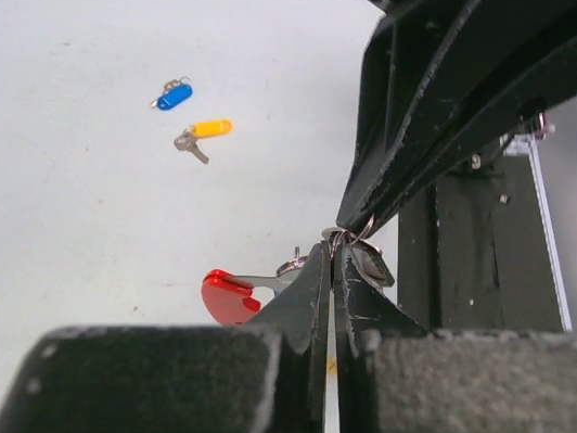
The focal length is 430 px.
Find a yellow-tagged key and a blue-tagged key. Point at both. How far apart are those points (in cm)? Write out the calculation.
Yellow-tagged key: at (206, 129), depth ≈ 51.4 cm
Blue-tagged key: at (177, 91), depth ≈ 54.4 cm
Difference across the image ≈ 7.2 cm
Depth difference = 54.4 − 51.4 = 3.0 cm
Straight-line distance = √(difference across the image² + depth difference²) = √(7.2² + 3.0²) = 7.8 cm
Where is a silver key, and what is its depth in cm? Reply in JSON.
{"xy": [187, 141], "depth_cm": 50.5}
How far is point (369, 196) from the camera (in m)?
0.155
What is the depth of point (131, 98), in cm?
54.0
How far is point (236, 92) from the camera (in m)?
0.550
